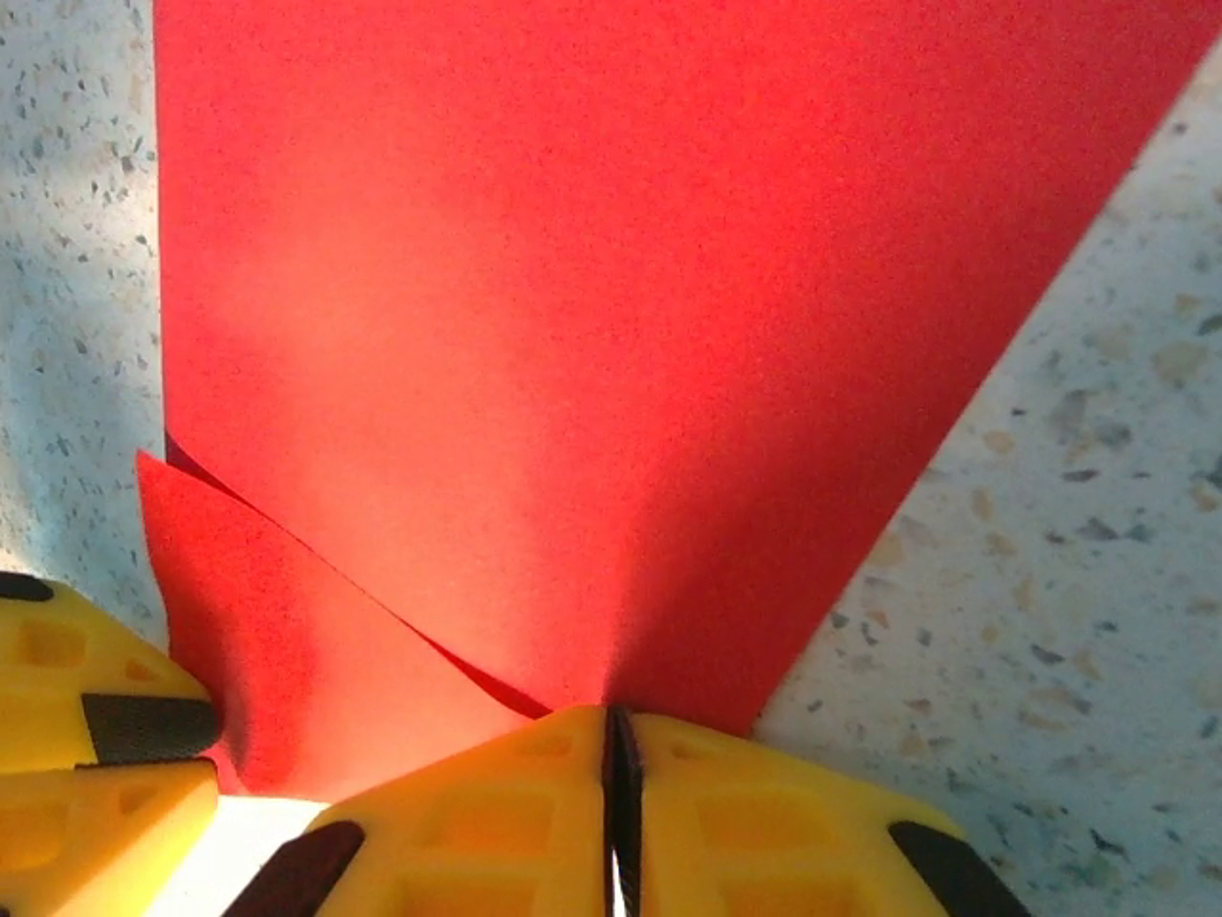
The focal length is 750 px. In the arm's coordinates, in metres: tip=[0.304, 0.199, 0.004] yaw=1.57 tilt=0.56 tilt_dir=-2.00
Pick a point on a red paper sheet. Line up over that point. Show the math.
Red paper sheet: pixel (583, 316)
Where the gripper would land: (625, 744)
Gap right in the image: about -0.004 m
Gap up in the image: about 0.053 m
Image right, in the arm's axes = (cos(yaw), sin(yaw)) = (cos(1.57), sin(1.57)) = (0.001, 1.000)
Image up, in the arm's axes = (-sin(yaw), cos(yaw)) = (-1.000, 0.001)
Move = gap right * image right + gap up * image up = -0.004 * (0.001, 1.000) + 0.053 * (-1.000, 0.001) = (-0.053, -0.004) m
New position = tip + move = (0.304, 0.199) + (-0.053, -0.004) = (0.251, 0.195) m
Distance to move = sqrt((-0.053)^2 + (-0.004)^2) = 0.053 m
Lined up before moving (within 0.02 m)? 0.053 >= 0.02, so no
